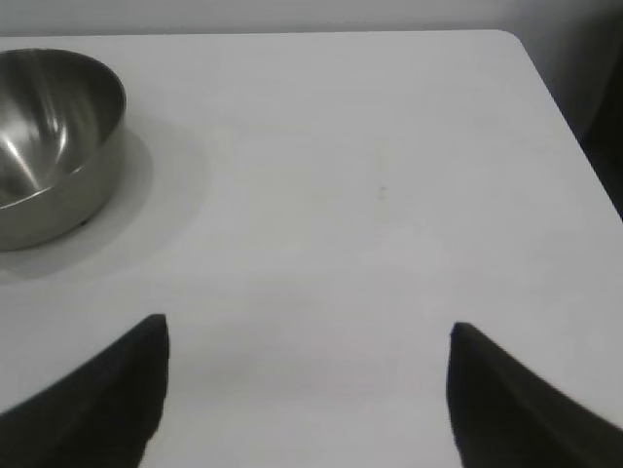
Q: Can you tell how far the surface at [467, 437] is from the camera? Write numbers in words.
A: One hundred eight millimetres
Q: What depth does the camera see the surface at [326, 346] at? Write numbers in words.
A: Three hundred fifty-eight millimetres
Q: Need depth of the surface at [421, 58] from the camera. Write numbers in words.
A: Six hundred eighteen millimetres
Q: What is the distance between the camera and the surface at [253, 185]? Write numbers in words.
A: Four hundred seventy-one millimetres
